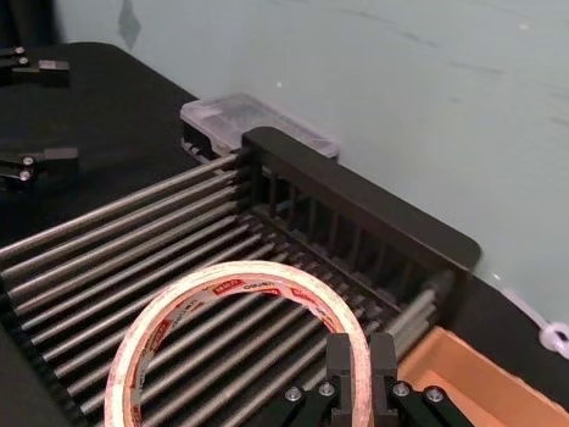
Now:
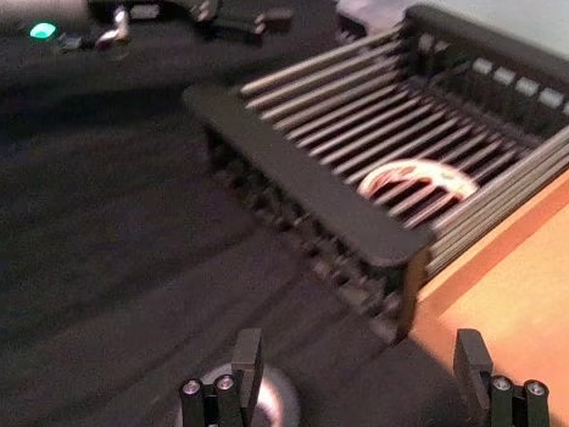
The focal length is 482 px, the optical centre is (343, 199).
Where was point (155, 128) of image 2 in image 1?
out of view
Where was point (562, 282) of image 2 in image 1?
out of view
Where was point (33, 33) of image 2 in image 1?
out of view
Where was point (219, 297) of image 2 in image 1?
out of view
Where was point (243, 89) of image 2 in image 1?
out of view
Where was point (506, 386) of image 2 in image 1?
on the gripper
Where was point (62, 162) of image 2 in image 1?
out of view
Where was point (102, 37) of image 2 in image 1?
out of view
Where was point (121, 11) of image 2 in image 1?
out of view
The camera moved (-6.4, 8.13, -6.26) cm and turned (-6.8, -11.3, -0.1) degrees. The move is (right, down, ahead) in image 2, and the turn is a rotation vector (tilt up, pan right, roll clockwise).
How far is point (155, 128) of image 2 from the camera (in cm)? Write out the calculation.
Same point in image 1: out of view, so can't triangulate
Depth by eye ≈ 46.7 cm
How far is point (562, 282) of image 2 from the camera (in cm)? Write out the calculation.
Same point in image 1: out of view, so can't triangulate
Depth by eye ≈ 32.7 cm
